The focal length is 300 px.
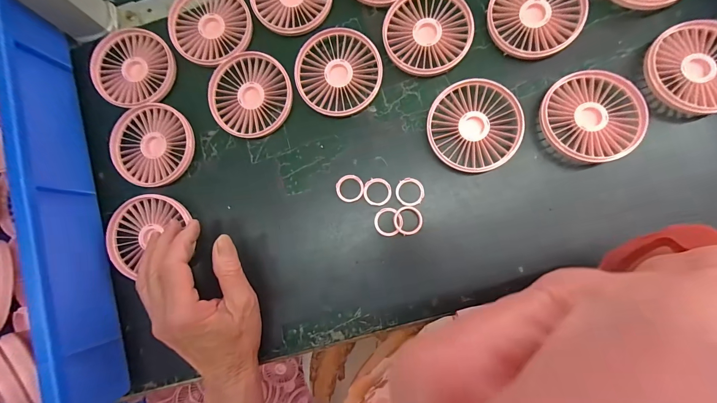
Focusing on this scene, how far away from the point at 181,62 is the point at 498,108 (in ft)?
1.14

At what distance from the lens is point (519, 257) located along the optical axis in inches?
11.37

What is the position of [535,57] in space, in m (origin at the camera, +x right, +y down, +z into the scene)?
(0.176, -0.143, 0.302)

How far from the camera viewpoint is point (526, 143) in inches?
11.83

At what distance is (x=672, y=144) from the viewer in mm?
282

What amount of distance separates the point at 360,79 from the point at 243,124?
133 millimetres

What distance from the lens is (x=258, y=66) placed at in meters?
0.32

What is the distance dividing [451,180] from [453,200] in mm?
20

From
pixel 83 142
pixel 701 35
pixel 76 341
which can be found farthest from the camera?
pixel 83 142

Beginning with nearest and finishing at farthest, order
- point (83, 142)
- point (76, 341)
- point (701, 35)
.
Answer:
point (76, 341) < point (701, 35) < point (83, 142)

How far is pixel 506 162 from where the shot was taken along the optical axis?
11.57 inches

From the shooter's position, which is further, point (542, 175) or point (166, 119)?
point (166, 119)

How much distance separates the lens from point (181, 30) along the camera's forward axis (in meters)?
0.34

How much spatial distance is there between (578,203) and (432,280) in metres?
0.16

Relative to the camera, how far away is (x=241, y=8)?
1.096 feet

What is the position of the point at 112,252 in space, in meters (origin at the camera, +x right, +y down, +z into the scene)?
(-0.249, 0.051, 0.308)

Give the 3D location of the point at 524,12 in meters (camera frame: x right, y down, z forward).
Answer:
(0.165, -0.188, 0.303)

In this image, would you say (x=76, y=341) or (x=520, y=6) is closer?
(x=76, y=341)

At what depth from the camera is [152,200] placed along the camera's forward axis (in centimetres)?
31.8

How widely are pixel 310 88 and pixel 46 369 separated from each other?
321 mm

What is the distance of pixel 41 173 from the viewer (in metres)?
0.28

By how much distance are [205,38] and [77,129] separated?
6.74 inches

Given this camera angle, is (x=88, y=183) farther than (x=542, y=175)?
Yes
